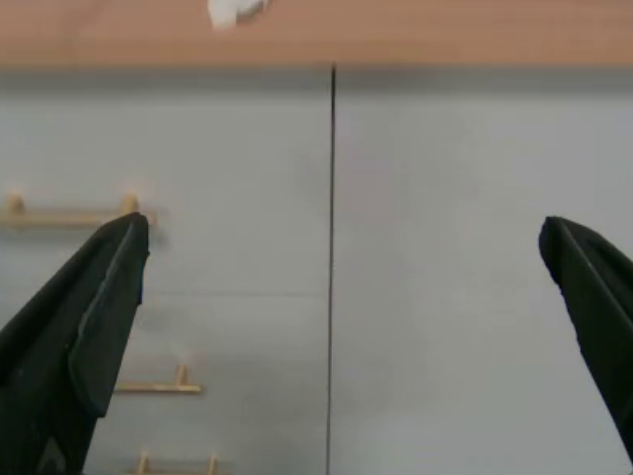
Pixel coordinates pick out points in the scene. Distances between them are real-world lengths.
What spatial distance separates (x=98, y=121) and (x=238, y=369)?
358mm

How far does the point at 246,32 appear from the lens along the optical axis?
0.335 m

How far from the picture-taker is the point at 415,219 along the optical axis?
0.476 meters

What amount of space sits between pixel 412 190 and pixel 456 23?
14.7cm

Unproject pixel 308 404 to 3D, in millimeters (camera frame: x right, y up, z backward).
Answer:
(-12, -229, -709)

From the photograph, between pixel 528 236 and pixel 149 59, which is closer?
pixel 149 59

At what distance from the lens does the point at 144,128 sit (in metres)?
0.398

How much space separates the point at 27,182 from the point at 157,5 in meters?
0.192

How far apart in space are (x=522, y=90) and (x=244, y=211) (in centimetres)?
24.5

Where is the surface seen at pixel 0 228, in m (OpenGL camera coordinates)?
(-0.287, 0.008, -0.466)

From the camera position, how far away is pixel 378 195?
0.456 m

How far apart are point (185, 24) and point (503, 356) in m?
0.528

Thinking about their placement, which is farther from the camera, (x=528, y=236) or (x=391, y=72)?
(x=528, y=236)

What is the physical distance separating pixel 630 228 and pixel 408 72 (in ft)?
0.895

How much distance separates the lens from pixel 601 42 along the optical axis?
34.0cm

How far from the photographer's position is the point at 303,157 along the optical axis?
1.392 feet

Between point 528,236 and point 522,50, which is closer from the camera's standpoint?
point 522,50

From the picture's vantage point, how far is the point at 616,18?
0.350 meters

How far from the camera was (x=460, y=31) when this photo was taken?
1.107ft

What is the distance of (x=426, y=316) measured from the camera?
0.587 m

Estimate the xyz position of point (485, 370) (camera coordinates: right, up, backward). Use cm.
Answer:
(21.7, -17.2, -66.8)
